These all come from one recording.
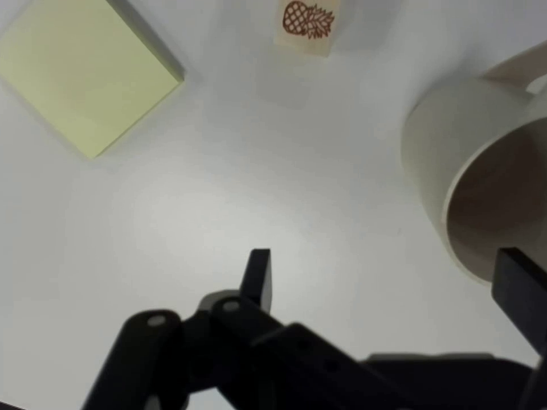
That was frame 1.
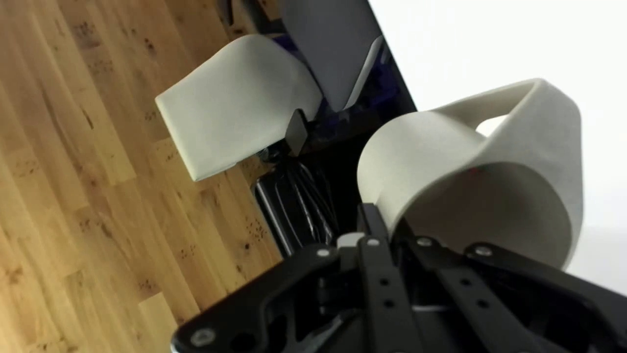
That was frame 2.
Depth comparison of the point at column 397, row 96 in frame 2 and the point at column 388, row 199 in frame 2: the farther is the point at column 397, row 96 in frame 2.
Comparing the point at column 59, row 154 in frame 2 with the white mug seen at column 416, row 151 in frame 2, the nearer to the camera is the white mug seen at column 416, row 151 in frame 2.
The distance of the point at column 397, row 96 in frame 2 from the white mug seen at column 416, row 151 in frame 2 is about 1757 millimeters.
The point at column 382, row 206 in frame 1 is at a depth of 282 millimeters.
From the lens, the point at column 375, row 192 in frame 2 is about 168 millimeters away.
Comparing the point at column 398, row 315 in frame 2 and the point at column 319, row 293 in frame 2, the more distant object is the point at column 319, row 293 in frame 2.
